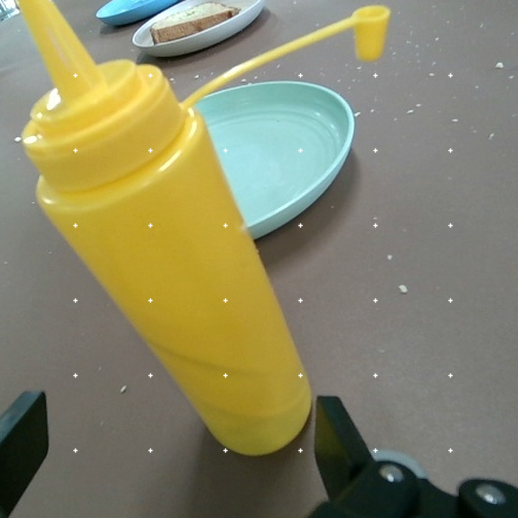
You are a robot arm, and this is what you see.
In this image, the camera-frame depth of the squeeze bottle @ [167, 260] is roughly 11.4 centimetres.
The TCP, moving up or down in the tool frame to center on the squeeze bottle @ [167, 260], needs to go 6.0 centimetres up.
